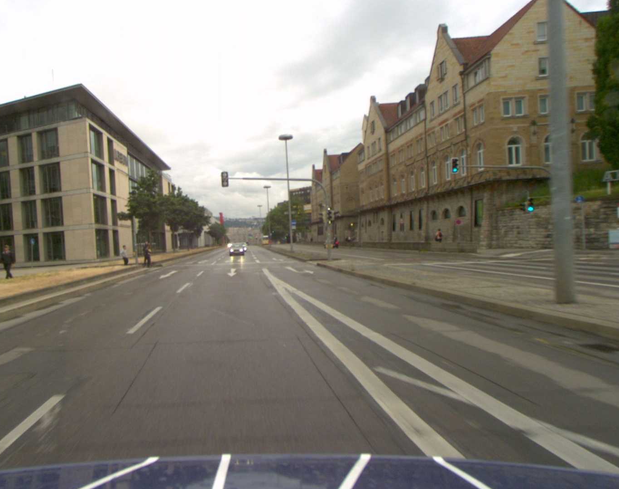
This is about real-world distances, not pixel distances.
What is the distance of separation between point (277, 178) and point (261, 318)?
731 inches

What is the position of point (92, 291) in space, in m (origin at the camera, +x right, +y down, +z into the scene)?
(-7.71, 1.68, 13.32)

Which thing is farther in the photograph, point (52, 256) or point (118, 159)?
point (118, 159)

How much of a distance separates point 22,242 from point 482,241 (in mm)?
45718

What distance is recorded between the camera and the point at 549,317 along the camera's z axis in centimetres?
801

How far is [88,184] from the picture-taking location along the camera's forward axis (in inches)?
1510

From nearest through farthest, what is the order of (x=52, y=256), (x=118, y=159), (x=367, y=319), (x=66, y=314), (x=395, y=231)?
(x=367, y=319) → (x=66, y=314) → (x=52, y=256) → (x=118, y=159) → (x=395, y=231)

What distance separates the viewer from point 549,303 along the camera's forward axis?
364 inches

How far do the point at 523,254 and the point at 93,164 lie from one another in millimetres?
37552

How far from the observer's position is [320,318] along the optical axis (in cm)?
870

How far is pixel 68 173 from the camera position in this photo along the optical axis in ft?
127

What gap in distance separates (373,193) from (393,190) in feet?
27.1

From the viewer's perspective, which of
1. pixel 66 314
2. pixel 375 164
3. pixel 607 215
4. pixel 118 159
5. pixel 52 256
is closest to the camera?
pixel 66 314

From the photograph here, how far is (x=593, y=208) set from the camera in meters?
27.9

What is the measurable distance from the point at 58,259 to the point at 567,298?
4456 cm

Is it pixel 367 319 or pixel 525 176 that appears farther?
pixel 525 176

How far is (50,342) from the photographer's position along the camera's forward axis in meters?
6.52

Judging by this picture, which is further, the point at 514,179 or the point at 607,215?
the point at 514,179

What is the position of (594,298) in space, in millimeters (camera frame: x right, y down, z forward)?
(6292, 1259, 10994)

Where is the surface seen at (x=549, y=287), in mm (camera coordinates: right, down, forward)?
(6540, 1226, 13349)

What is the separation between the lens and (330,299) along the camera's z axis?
11411 millimetres

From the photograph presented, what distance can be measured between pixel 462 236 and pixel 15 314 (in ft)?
128

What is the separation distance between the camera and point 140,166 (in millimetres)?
59852
